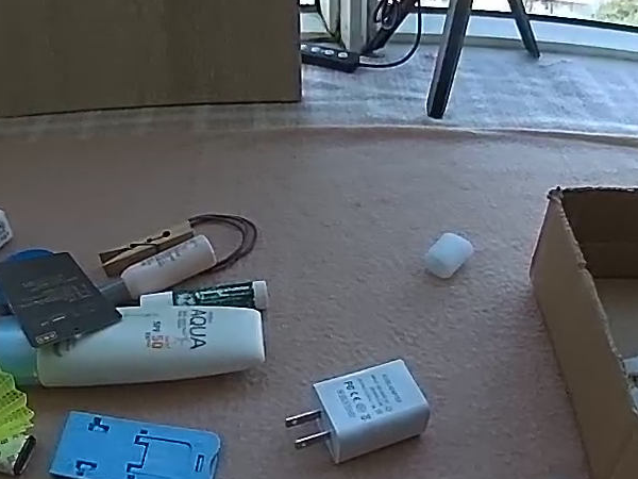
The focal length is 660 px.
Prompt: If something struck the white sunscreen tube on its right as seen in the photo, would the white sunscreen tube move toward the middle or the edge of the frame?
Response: the edge

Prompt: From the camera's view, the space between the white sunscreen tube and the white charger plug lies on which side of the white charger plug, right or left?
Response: left

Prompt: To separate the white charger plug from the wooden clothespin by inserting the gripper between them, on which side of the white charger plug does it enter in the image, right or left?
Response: left

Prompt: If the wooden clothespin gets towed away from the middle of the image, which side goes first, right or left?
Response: left

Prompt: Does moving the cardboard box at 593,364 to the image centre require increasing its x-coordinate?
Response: no

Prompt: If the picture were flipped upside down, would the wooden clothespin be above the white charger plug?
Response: no

